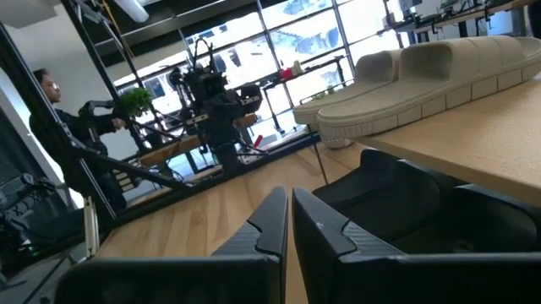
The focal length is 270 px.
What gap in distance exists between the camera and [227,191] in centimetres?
71.1

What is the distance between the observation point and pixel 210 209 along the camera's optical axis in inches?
25.22

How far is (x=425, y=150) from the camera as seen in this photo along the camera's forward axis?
221 millimetres

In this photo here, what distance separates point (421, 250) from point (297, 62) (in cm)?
436.5

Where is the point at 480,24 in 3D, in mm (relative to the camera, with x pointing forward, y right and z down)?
(3118, 2414, -1450)

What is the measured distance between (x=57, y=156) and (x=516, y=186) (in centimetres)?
84.0

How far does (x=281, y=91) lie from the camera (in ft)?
14.085

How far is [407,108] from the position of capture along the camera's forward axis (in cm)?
27.5

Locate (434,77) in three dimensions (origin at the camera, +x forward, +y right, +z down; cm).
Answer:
(29.9, 18.0, -8.1)

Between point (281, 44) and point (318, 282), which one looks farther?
point (281, 44)

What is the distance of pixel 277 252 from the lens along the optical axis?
61mm

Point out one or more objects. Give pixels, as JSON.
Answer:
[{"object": "person", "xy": [46, 93]}]

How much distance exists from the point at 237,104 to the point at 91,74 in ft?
11.964

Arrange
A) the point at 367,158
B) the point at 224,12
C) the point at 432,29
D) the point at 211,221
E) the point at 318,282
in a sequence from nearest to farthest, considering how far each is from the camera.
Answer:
the point at 318,282 < the point at 367,158 < the point at 211,221 < the point at 432,29 < the point at 224,12

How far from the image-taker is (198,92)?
2.002 ft

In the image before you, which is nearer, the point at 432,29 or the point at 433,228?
the point at 433,228

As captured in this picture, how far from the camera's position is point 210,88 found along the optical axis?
1.993 feet

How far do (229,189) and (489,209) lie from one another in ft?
1.817
